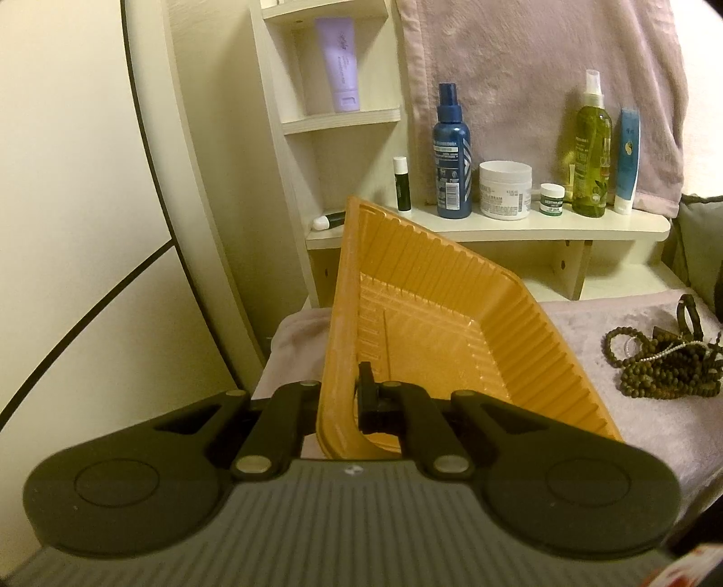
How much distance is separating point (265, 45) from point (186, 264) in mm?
339

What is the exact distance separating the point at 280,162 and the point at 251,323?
33.6 cm

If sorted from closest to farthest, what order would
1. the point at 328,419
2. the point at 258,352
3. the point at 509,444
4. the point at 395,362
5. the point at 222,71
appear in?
the point at 509,444 → the point at 328,419 → the point at 395,362 → the point at 222,71 → the point at 258,352

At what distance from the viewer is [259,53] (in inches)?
10.45

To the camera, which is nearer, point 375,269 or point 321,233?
point 375,269

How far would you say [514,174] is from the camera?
12.75 inches

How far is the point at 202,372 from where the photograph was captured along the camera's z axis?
0.502 m

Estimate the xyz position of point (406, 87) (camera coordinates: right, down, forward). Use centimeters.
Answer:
(6.2, -23.4, 34.9)

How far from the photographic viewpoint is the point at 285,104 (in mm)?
314

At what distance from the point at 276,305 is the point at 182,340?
6.66 inches

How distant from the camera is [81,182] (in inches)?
10.63

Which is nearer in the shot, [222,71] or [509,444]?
[509,444]

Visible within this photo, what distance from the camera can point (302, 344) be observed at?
36.3 cm

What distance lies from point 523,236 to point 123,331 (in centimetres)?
47.7

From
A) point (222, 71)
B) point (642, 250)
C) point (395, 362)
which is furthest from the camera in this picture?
point (642, 250)

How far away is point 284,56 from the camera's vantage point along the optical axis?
0.993 feet

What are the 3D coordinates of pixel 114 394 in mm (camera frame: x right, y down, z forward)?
(-280, 127, 311)

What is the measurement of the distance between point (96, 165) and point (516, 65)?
49.8cm

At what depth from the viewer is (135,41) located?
28.9 cm

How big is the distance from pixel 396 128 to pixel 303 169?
0.124 m

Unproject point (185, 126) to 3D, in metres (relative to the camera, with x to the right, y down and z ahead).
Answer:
(-0.218, -0.208, 0.368)

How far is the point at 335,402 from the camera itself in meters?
0.104

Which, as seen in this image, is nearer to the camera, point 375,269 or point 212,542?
point 212,542
